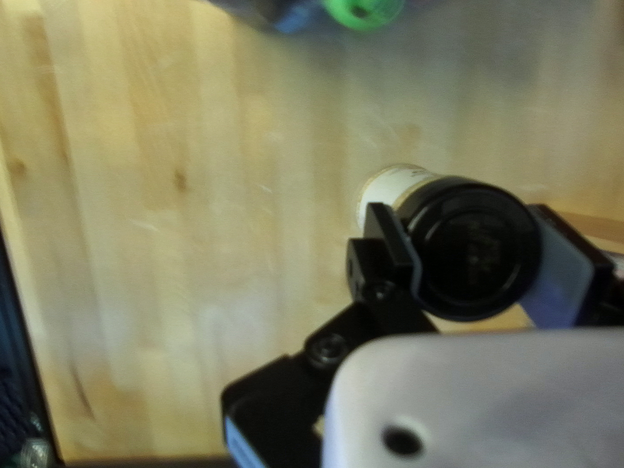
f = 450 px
The camera depth at pixel (386, 105) is 36.2 cm.
The camera depth at pixel (107, 280) is 40.3 cm.
The distance of pixel (332, 229) from pixel (354, 93) is about 11.4 cm.
Measured from the camera, the farther of pixel (584, 304) and pixel (58, 186) is pixel (58, 186).
The distance from the camera to pixel (332, 229) is 39.5 cm.
The distance of pixel (107, 280) from pixel (584, 304) is about 37.8 cm.
Looking through the camera, pixel (354, 93) is about 35.8 cm away.
